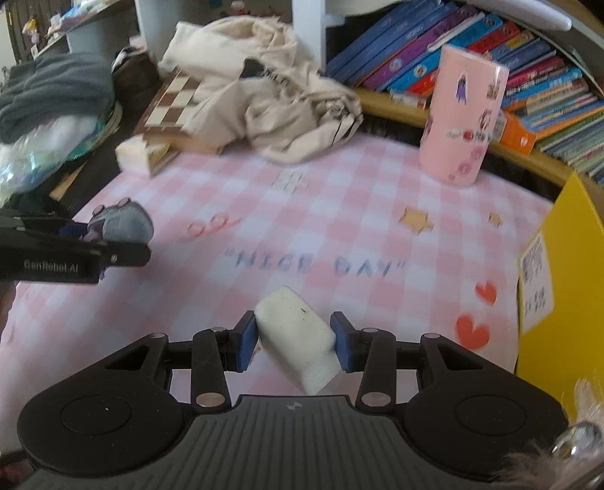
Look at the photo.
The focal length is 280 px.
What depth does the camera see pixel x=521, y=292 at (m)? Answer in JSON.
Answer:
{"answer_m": 0.199}
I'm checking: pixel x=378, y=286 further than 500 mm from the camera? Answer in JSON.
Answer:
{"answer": false}
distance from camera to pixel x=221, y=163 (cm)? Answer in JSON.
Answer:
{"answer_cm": 34.1}
